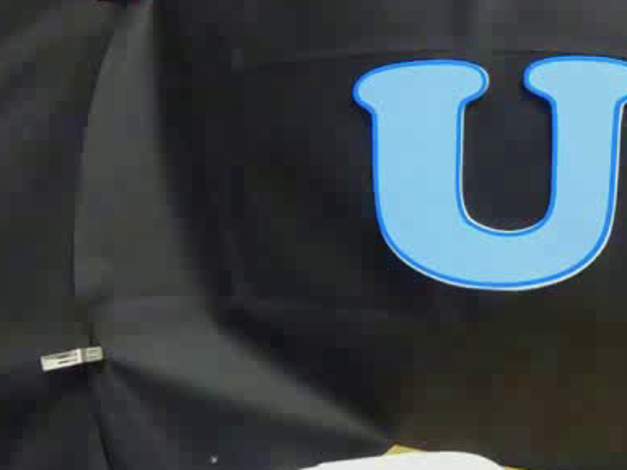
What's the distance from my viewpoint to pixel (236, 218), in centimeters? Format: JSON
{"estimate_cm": 79.7}
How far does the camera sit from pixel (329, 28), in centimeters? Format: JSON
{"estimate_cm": 65.9}
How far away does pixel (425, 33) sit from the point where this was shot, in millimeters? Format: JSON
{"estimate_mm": 588}
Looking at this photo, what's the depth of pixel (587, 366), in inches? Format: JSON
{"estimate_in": 21.6}
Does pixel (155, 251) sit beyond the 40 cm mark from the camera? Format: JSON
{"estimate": true}
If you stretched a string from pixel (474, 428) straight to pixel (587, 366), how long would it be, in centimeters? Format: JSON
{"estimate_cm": 21.0}
